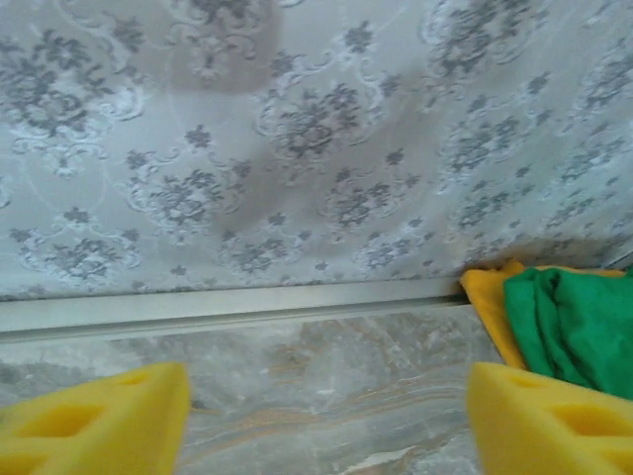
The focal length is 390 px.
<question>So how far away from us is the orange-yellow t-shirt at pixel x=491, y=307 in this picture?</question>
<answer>I'd say 38.0 cm.</answer>
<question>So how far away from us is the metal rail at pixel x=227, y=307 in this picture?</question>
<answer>I'd say 30.3 cm.</answer>
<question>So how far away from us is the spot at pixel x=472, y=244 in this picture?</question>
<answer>I'd say 37.2 cm.</answer>
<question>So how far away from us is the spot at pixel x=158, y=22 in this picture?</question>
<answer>I'd say 14.0 cm.</answer>
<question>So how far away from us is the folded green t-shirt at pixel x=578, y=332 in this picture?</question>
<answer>I'd say 33.7 cm.</answer>
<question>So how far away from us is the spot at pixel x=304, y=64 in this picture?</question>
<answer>I'd say 17.0 cm.</answer>
